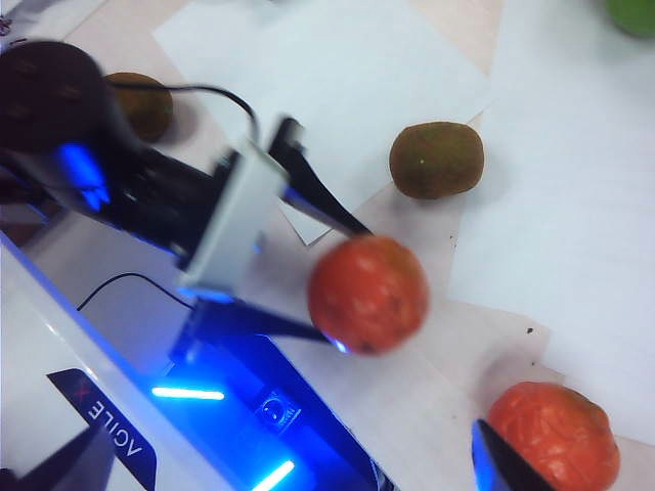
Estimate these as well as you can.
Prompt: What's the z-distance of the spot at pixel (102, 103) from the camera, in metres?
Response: Around 0.225 metres.

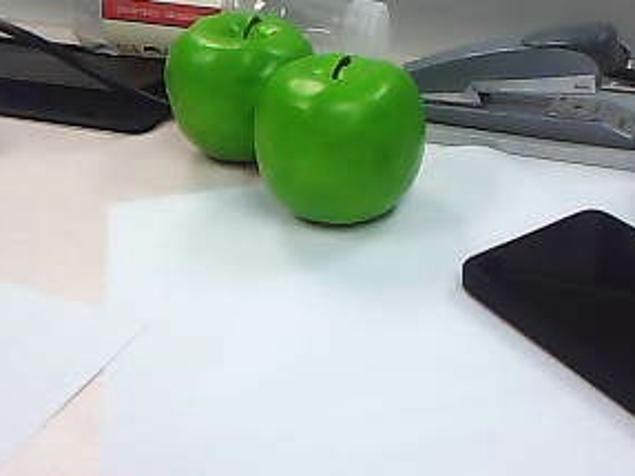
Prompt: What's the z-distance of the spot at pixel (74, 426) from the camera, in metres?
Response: Around 0.366 metres.

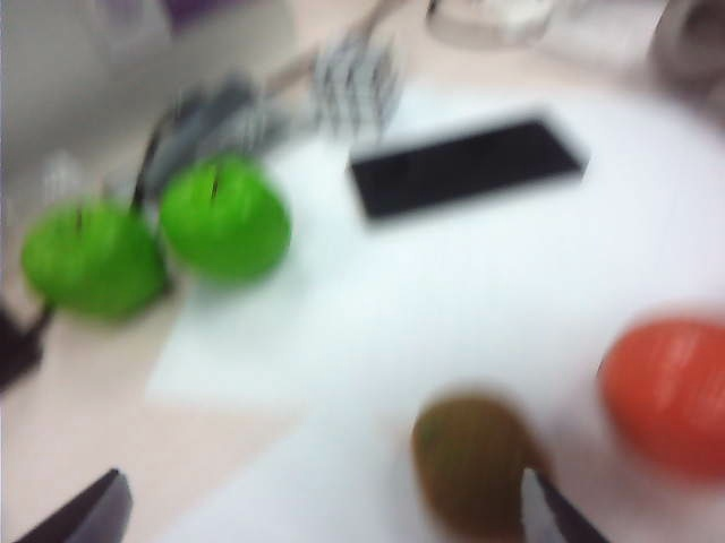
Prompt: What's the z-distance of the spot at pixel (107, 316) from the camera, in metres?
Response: Around 0.316 metres.

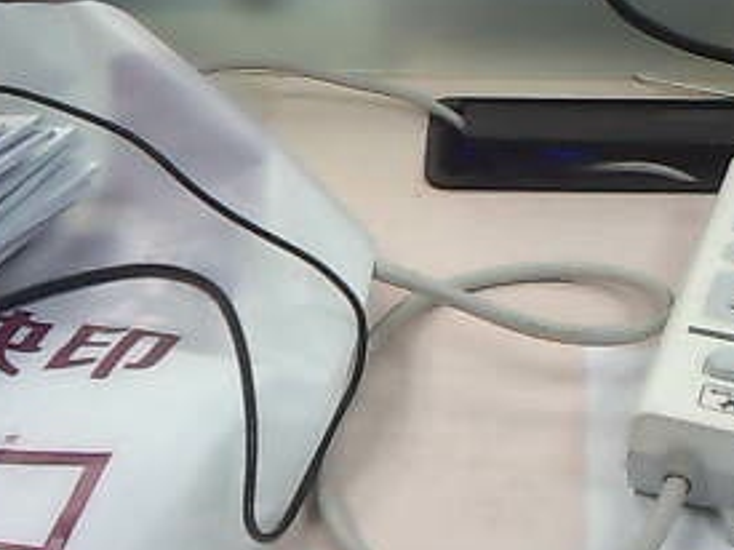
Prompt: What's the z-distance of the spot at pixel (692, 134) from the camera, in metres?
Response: Around 0.575 metres.

